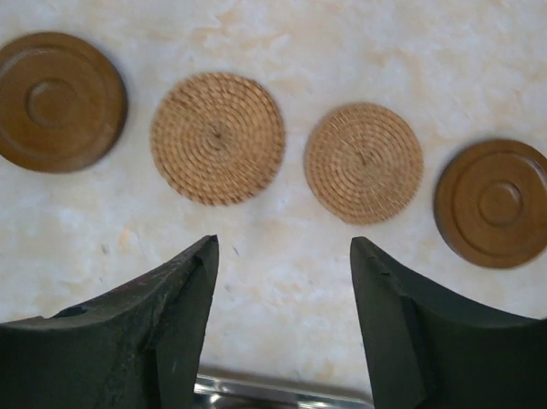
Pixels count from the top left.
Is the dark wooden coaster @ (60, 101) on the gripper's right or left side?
Left.
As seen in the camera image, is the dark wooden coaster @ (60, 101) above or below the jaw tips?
Above.
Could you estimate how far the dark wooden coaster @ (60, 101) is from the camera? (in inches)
Around 10.9 inches.
